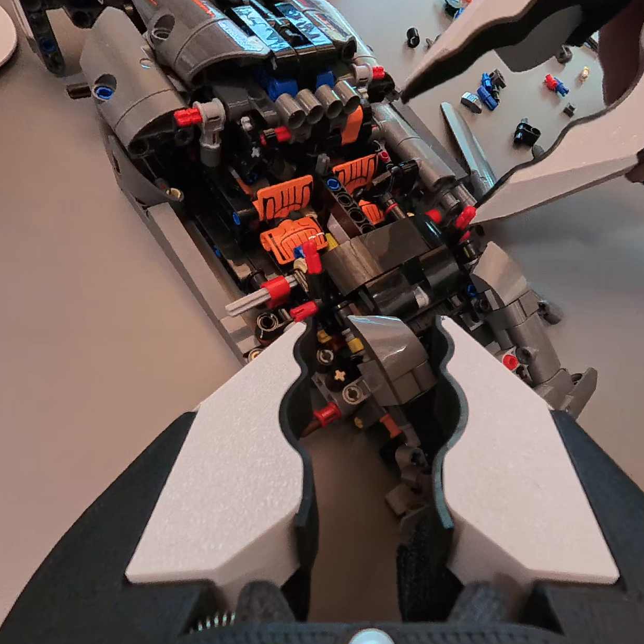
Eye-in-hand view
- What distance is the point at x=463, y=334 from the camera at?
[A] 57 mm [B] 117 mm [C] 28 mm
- [B] 117 mm
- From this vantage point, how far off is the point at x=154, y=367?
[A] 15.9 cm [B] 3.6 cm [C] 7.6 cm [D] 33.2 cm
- [A] 15.9 cm
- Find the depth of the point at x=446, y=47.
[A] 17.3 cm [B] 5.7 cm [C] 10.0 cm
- [A] 17.3 cm
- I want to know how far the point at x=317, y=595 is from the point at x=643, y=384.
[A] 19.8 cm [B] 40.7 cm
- [A] 19.8 cm
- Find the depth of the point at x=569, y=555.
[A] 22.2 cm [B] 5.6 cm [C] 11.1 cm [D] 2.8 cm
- [B] 5.6 cm
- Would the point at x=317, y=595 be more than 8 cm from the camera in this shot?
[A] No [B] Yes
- [B] Yes
